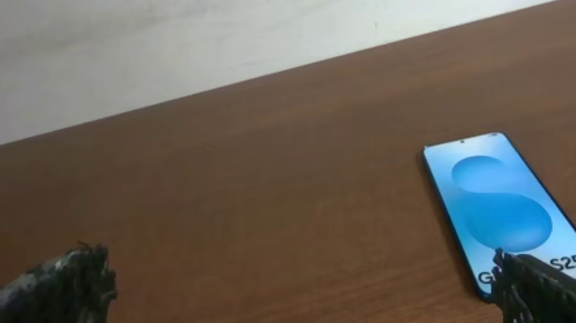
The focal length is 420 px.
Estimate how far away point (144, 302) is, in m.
0.324
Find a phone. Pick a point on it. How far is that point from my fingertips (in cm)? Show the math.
Where the fingertips would meet: pixel (307, 273), depth: about 9.5 cm
Phone: pixel (507, 215), depth: about 30.2 cm
Ahead = object depth - fingertip depth = 30.2 - 9.5 = 20.7 cm
Right of the fingertips: about 14.1 cm
Down from the fingertips: about 3.2 cm
Distance = sqrt(ahead^2 + right^2 + down^2) = sqrt(20.7^2 + 14.1^2 + 3.2^2) = 25.2 cm
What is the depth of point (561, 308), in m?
0.077
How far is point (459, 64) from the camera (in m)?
0.527
